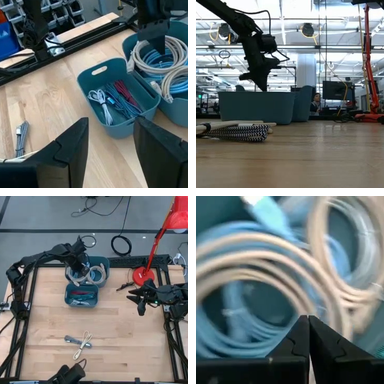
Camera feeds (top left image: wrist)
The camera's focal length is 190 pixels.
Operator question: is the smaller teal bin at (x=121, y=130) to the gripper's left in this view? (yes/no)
No.
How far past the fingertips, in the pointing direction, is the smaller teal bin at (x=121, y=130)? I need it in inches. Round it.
10 in.
